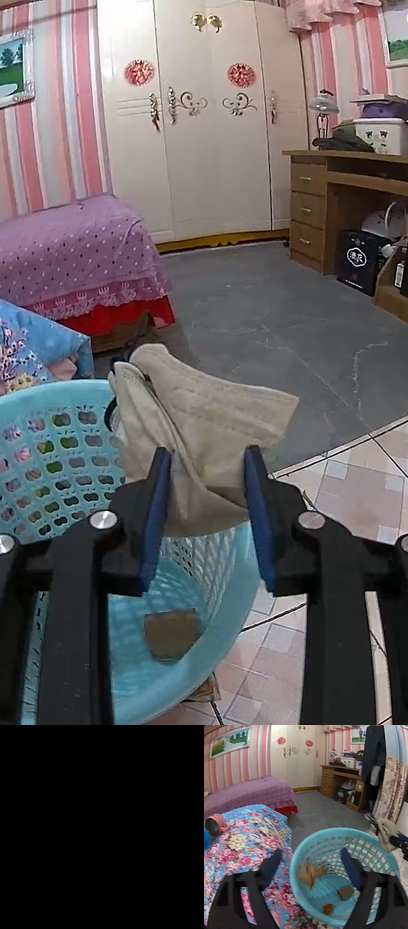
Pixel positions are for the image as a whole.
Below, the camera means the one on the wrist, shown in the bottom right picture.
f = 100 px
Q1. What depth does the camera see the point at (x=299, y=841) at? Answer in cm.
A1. The camera is 96.0cm from the point at (x=299, y=841).

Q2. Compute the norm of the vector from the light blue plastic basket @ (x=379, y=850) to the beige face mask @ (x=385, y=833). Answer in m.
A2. My estimate is 0.081m.

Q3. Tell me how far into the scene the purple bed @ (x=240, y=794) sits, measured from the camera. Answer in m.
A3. Estimated at 0.783m.

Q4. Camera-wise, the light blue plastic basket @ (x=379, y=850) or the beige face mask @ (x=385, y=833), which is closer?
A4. The nearer one is the beige face mask.

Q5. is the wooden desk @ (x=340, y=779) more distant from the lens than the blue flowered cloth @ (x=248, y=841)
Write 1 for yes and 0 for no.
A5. 1

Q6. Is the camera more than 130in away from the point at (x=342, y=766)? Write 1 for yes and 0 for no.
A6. 0

